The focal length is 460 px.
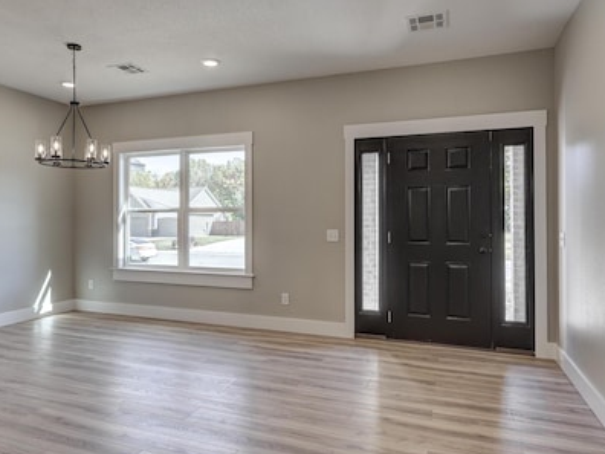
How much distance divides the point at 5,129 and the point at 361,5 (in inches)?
169

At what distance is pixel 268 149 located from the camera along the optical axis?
530 cm

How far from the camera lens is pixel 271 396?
3.21 metres

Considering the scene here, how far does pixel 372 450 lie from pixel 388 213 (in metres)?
2.79

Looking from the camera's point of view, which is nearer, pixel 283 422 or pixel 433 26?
pixel 283 422

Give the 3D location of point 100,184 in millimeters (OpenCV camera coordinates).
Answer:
(-2755, -579, 6067)

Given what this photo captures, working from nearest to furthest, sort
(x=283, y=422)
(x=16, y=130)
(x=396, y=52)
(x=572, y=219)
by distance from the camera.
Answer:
(x=283, y=422), (x=572, y=219), (x=396, y=52), (x=16, y=130)

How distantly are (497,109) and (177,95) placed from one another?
11.8ft

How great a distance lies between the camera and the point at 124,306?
5941mm

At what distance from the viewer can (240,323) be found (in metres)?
5.39

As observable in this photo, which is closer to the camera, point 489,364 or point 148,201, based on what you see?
point 489,364

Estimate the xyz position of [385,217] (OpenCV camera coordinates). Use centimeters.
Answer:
(84, -9, 491)

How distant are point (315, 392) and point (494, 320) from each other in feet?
7.08

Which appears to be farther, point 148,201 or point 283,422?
point 148,201

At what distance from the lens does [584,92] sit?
3419 mm

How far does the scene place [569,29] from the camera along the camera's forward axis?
3897mm

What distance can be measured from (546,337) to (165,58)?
14.5 ft

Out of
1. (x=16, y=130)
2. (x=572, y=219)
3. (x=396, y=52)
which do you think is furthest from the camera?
(x=16, y=130)

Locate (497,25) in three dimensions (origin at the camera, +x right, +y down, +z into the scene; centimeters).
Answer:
(156, -163, 396)

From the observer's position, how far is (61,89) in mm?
5374

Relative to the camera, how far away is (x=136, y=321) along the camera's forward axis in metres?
5.53

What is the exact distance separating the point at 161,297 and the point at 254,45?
330 cm

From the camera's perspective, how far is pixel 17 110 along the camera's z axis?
5338mm
